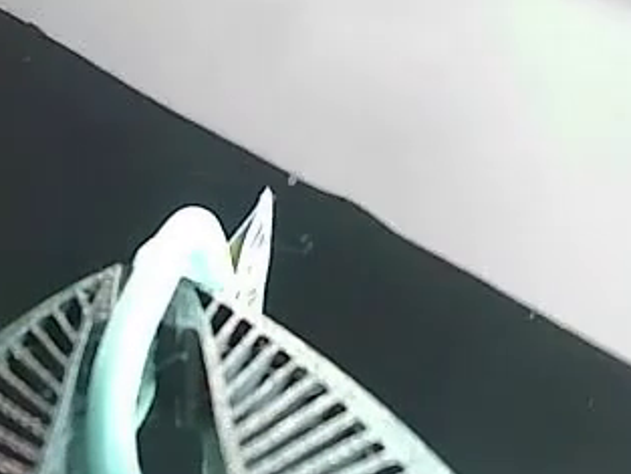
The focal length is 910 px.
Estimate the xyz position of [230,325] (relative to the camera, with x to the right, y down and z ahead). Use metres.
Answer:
(-0.012, 0.012, 0.127)

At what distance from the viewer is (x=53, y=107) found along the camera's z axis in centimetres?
67.1

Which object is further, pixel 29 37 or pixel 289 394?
pixel 29 37

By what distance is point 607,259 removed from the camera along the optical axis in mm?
519

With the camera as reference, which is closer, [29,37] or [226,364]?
[226,364]

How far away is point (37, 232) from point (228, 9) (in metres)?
0.194

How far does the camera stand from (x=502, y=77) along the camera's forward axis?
0.494 metres

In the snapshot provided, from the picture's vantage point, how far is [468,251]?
0.580 m

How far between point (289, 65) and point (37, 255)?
0.664 feet

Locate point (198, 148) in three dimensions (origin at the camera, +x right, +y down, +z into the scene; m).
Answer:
(-0.085, -0.064, 0.654)

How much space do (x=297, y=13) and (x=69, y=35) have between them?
0.824ft

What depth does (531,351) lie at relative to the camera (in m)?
0.554

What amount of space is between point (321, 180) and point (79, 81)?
0.220m

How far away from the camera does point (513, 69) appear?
0.487 m

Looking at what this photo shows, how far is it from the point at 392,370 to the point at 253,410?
0.431 meters

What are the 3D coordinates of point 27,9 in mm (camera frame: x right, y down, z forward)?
(-242, -192, 734)

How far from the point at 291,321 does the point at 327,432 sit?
44.5 centimetres

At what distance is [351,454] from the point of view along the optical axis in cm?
10.0

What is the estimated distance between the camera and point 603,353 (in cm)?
55.8

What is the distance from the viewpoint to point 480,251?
573mm
